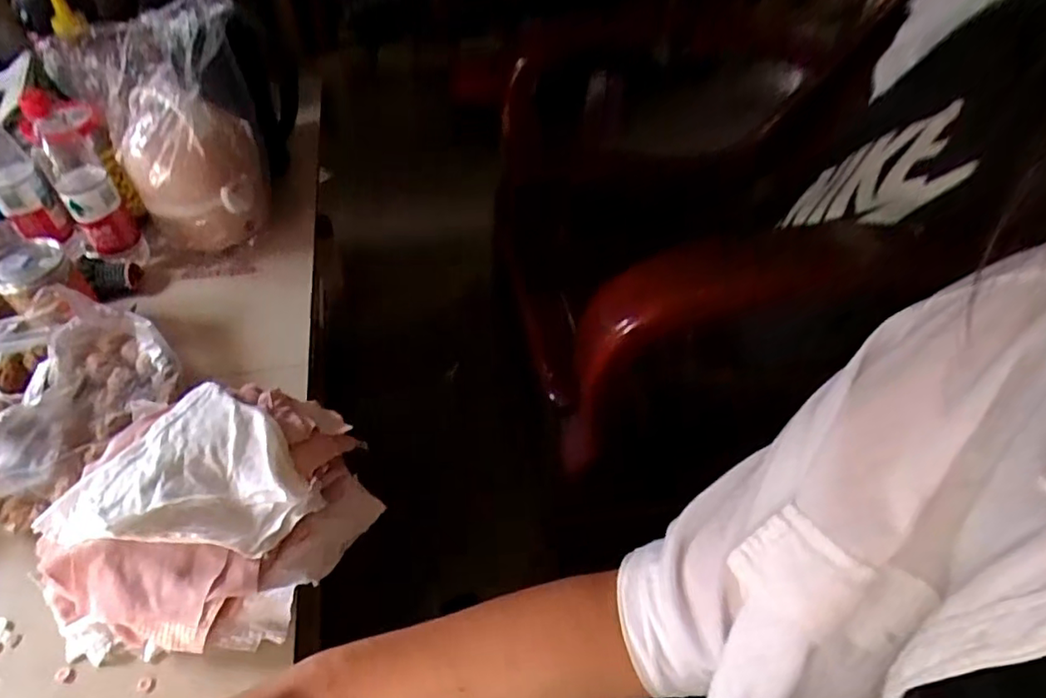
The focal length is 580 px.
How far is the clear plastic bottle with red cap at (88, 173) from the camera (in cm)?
72.9
